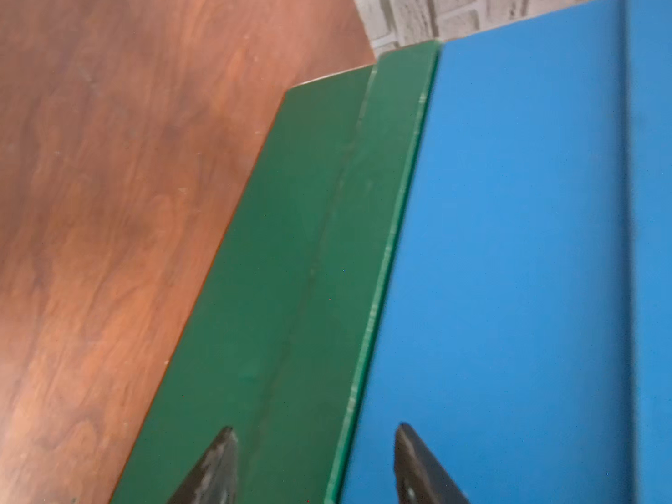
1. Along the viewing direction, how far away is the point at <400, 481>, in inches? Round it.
3 in.
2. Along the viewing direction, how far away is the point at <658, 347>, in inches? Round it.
3 in.
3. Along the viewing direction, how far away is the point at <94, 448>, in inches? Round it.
6 in.
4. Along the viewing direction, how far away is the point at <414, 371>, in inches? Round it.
4 in.
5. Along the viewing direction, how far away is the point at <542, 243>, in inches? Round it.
4 in.
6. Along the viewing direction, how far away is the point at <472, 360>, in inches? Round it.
4 in.
